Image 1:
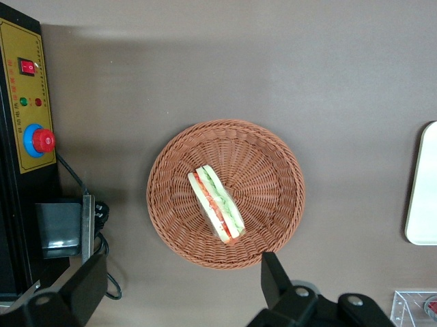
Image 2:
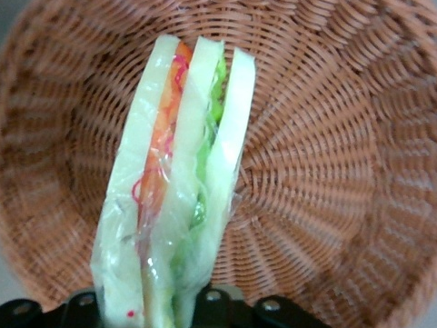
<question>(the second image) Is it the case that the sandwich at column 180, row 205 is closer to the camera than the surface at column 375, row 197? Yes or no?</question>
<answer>yes</answer>
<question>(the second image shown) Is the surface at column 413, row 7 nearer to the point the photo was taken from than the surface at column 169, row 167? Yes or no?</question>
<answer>no</answer>
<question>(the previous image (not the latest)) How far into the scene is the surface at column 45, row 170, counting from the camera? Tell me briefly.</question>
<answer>About 0.486 m from the camera.</answer>
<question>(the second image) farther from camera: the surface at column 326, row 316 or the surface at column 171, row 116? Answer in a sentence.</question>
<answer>The more distant is the surface at column 326, row 316.</answer>
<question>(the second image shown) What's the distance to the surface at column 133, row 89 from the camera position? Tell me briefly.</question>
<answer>Maybe 0.230 m.</answer>
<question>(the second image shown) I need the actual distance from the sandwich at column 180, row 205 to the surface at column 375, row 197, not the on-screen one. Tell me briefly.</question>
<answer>Roughly 0.165 m.</answer>
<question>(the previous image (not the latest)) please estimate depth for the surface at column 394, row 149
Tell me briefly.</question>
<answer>Roughly 0.526 m.</answer>
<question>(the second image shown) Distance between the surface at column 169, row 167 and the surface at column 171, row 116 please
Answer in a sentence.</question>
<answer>The distance is about 0.022 m.</answer>
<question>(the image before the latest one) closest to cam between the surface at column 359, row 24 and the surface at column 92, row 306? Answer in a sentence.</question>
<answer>That's the surface at column 92, row 306.</answer>
